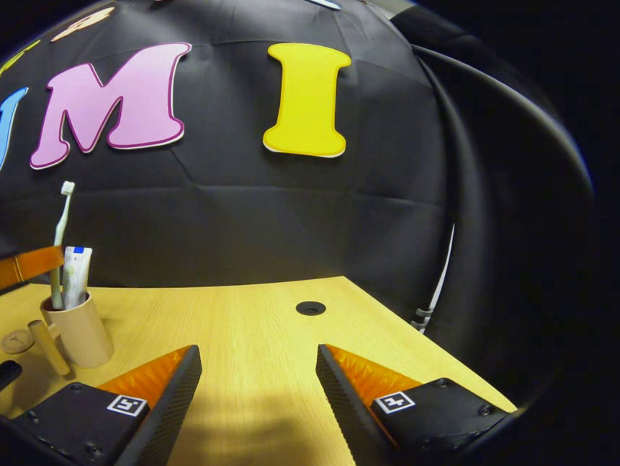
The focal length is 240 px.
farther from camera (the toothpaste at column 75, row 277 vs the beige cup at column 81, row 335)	The toothpaste
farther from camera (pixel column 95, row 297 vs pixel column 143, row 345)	Pixel column 95, row 297
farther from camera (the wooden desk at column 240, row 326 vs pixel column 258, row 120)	Pixel column 258, row 120
